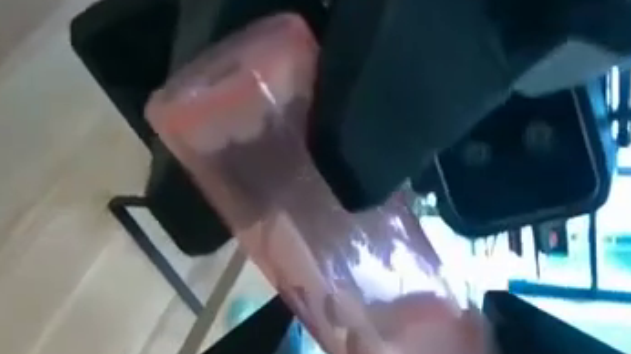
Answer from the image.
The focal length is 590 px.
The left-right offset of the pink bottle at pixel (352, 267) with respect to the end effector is 0.01 m left.
